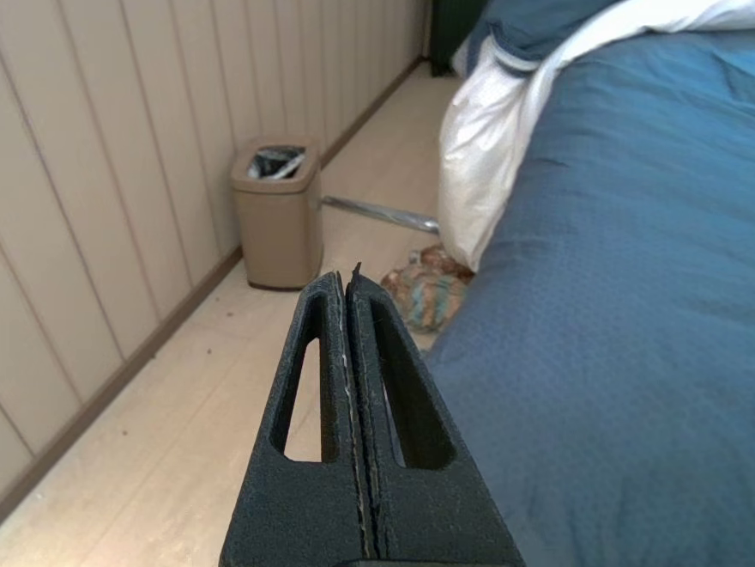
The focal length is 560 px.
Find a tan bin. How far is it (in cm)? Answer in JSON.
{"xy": [278, 213], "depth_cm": 113.5}
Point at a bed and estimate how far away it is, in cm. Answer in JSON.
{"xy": [645, 338], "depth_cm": 37.8}
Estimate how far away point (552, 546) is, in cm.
38.2
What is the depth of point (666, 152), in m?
0.536
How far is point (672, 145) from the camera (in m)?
0.543
